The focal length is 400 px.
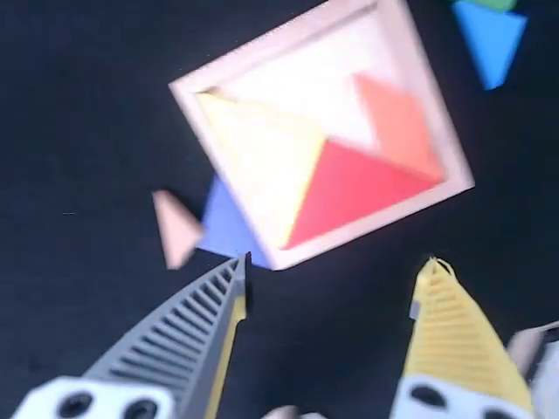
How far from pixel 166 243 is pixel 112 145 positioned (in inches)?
2.50

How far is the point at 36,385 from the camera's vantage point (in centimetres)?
27.0

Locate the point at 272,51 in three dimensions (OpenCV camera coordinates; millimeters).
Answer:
(1, -76, 199)

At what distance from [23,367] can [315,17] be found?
0.284m

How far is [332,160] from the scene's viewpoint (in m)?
0.216

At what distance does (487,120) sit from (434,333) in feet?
0.537

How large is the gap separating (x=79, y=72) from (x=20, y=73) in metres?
0.032

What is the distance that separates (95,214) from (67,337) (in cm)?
8.9

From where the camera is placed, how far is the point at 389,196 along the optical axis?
0.224 meters

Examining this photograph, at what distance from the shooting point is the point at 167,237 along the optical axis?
23.1 centimetres

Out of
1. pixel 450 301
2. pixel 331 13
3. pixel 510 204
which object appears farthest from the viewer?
pixel 510 204

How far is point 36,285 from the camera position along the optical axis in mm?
246

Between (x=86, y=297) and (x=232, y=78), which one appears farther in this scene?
(x=86, y=297)

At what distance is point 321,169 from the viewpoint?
217mm

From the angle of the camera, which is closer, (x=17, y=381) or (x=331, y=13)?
(x=331, y=13)

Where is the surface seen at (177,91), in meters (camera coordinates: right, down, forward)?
(-0.048, -0.059, 0.206)

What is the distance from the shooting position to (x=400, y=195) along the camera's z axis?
224mm

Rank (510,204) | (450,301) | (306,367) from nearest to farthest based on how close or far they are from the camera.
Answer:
(450,301), (510,204), (306,367)

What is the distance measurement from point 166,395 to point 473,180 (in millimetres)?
209

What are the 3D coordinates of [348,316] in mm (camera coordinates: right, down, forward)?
(50, 70, 250)

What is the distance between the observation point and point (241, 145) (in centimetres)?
21.2

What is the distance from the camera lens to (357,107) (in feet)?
0.696
